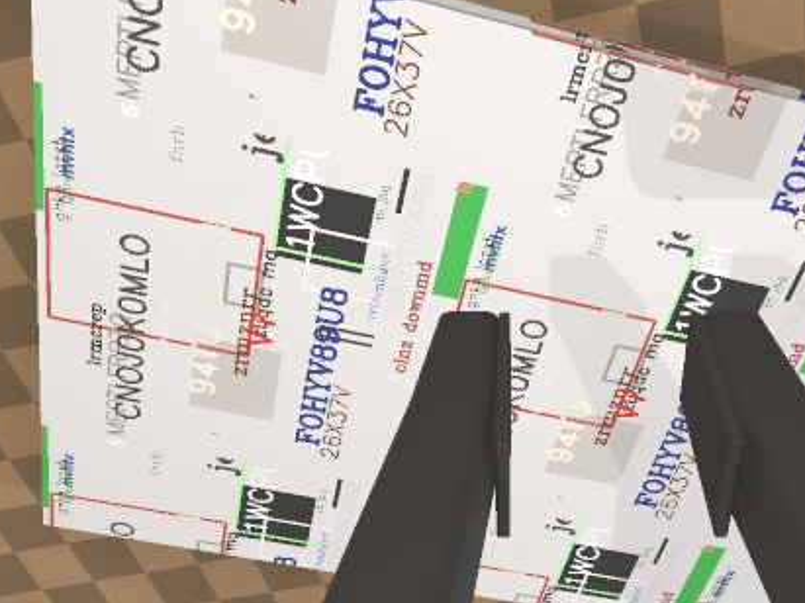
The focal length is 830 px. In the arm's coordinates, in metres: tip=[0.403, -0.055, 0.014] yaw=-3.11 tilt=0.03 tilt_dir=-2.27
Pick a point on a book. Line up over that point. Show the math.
Book: pixel (523, 181)
Going straight down, the gripper lands at: (571, 199)
Offset right in the picture ≈ -0.009 m
Offset up in the picture ≈ 0.003 m
Picture right, in the arm's axes = (cos(yaw), sin(yaw)) = (cos(-3.11), sin(-3.11)) = (-1.000, -0.032)
Picture up, in the arm's axes = (-sin(yaw), cos(yaw)) = (0.032, -1.000)
Move = offset right × picture right + offset up × picture up = -0.009 × (-1.000, -0.032) + 0.003 × (0.032, -1.000) = (0.009, -0.003) m
Goal = tip + move = (0.403, -0.055) + (0.009, -0.003) = (0.412, -0.058) m
Distance to move = √(0.009² + (-0.003)²) = 0.009 m
Lined up to begin with (within 0.02 m)? 0.009 < 0.02, so yes
